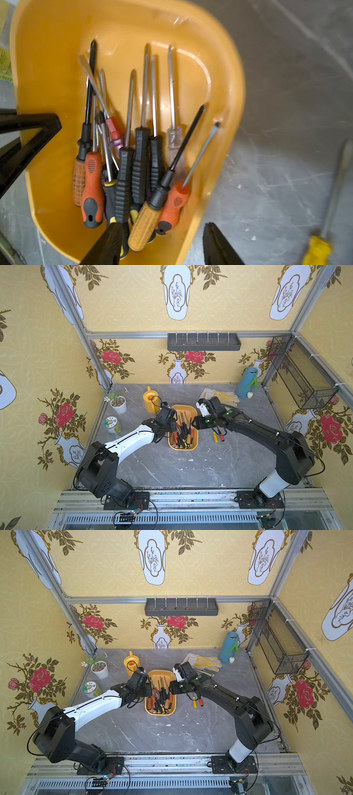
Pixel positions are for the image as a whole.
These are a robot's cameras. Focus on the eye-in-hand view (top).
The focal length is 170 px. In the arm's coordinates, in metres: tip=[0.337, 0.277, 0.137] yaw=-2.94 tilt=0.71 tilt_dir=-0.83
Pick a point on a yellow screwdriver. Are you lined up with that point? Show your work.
Yellow screwdriver: at (315, 255)
Spot straight below the gripper: (188, 202)
Error right in the image ≈ 0.105 m
Error up in the image ≈ -0.044 m
Image right, in the arm's axes = (cos(yaw), sin(yaw)) = (cos(-2.94), sin(-2.94)) = (-0.980, -0.200)
Image up, in the arm's axes = (-sin(yaw), cos(yaw)) = (0.200, -0.980)
Move = error right × image right + error up × image up = 0.105 × (-0.980, -0.200) + (-0.044) × (0.200, -0.980) = (-0.112, 0.022) m
Goal = tip + move = (0.337, 0.277) + (-0.112, 0.022) = (0.225, 0.299) m
Distance to move = √((-0.112)² + 0.022²) = 0.114 m
Lined up (within 0.02 m)? 0.114 ≥ 0.02, so no
